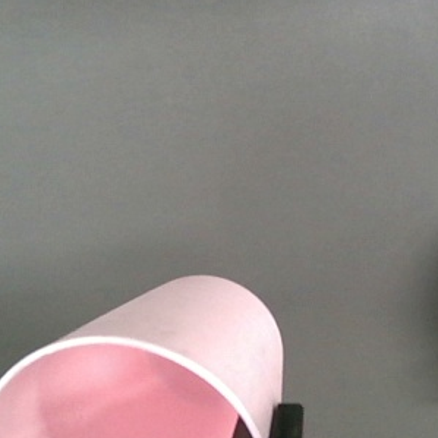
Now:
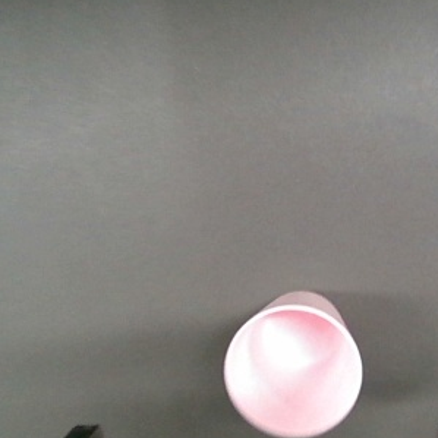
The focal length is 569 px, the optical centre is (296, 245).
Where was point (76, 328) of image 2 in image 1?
[150, 191]
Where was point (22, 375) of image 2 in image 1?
[108, 229]
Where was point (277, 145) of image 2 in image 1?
[303, 49]
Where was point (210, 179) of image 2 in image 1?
[252, 75]
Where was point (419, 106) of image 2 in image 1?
[407, 20]
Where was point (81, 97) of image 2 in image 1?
[150, 9]
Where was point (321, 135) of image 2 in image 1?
[335, 42]
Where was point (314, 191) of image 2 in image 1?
[329, 84]
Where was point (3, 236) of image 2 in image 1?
[89, 121]
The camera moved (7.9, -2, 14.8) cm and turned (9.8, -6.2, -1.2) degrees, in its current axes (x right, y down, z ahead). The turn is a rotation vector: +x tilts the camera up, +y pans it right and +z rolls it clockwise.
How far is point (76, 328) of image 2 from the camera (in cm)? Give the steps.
In image 1: (150, 191)
Lens distortion: small
With the camera's turn undone = (150, 191) rotated by (-9.8, 6.2, 1.2) degrees = (215, 286)
Parallax in x = 215 - 76 = 139 px
Pixels from centre = 215 - 296 = -81 px
Depth = (focal length * move right - pixels from centre * move ahead) / parallax = (569 * 7.9 - (-81) * 14.8) / 139 = (4495.1 - (-1198.8)) / 139 = 5693.9 / 139 = 41.0 cm
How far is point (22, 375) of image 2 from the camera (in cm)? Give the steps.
In image 1: (108, 229)
Lens distortion: small
With the camera's turn undone = (108, 229) rotated by (-9.8, 6.2, 1.2) degrees = (172, 323)
Parallax in x = 172 - 22 = 150 px
Pixels from centre = 172 - 296 = -124 px
Depth = (focal length * move right - pixels from centre * move ahead) / parallax = (569 * 7.9 - (-124) * 14.8) / 150 = (4495.1 - (-1835.2)) / 150 = 6330.3 / 150 = 42.2 cm
